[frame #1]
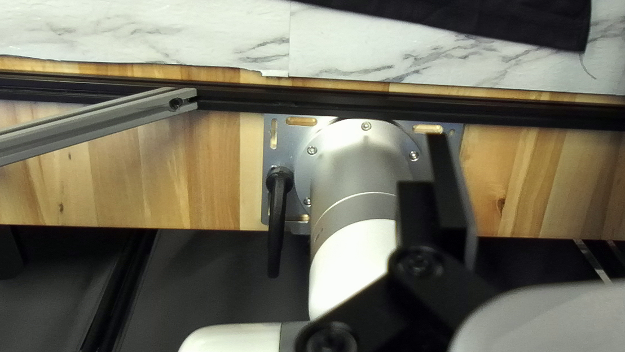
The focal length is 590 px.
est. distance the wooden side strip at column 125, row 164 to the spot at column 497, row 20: 0.364 m
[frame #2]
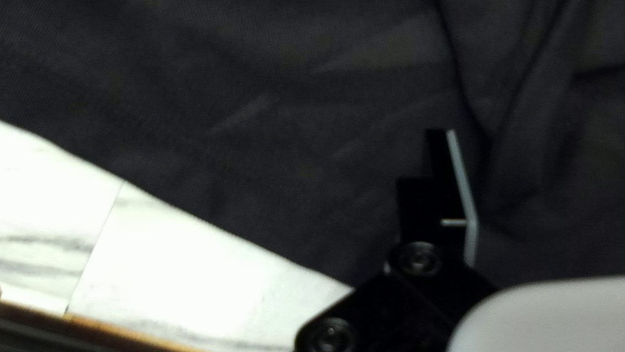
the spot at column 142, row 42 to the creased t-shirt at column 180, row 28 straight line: 0.012 m
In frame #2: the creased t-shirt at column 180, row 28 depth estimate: 0.182 m
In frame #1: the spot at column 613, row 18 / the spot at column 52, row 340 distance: 0.862 m
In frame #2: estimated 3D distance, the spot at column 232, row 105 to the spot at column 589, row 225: 0.146 m
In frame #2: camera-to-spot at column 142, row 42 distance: 0.183 m
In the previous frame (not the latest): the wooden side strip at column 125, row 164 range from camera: 0.575 m
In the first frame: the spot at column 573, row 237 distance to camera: 0.621 m
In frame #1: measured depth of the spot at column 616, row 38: 0.506 m
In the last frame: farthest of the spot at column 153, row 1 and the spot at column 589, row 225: the spot at column 589, row 225
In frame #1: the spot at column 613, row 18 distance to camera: 0.497 m
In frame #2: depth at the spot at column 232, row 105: 0.196 m
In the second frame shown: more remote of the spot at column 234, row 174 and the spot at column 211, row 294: the spot at column 211, row 294
